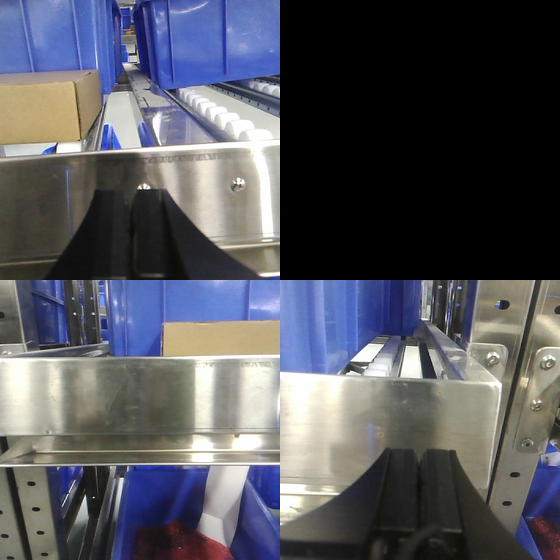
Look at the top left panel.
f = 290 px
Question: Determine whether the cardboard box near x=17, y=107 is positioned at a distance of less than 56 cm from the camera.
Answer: Yes.

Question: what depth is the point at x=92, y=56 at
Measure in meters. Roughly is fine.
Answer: 0.38 m.

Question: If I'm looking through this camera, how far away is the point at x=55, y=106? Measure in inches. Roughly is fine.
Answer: 10 in.

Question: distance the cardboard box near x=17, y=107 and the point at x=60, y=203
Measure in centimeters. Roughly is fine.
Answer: 12 cm.

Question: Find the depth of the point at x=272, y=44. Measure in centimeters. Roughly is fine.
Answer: 55 cm.

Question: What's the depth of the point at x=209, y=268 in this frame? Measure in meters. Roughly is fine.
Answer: 0.07 m.

